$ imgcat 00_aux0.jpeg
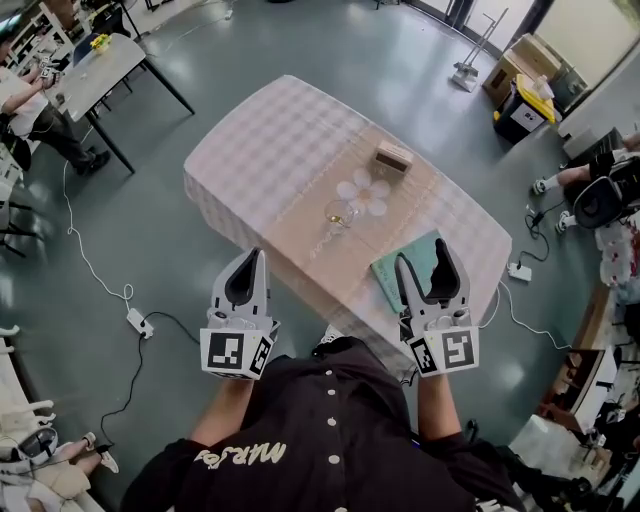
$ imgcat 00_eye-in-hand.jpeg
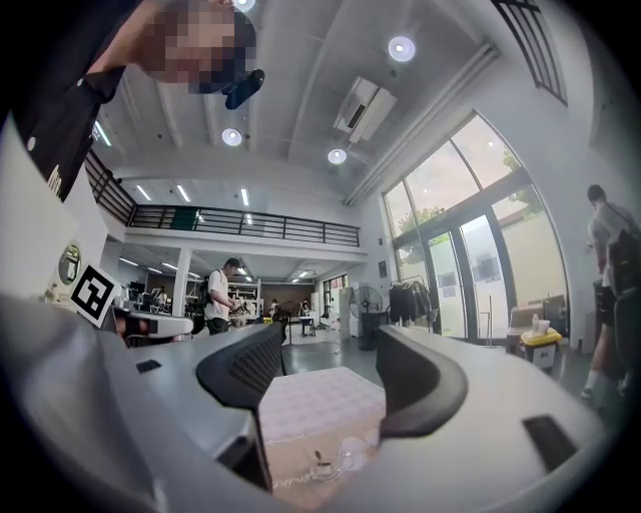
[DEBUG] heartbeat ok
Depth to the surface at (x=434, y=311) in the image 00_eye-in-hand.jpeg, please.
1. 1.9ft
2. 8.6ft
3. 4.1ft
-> 2. 8.6ft
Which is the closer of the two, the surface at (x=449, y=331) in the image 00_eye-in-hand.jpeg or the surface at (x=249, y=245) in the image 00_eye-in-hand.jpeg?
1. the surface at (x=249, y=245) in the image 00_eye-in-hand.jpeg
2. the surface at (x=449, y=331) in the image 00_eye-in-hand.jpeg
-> 2. the surface at (x=449, y=331) in the image 00_eye-in-hand.jpeg
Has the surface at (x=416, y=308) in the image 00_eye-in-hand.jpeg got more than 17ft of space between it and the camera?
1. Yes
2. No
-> 2. No
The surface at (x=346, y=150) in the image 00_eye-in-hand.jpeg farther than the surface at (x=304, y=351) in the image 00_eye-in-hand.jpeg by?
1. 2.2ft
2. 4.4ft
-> 1. 2.2ft
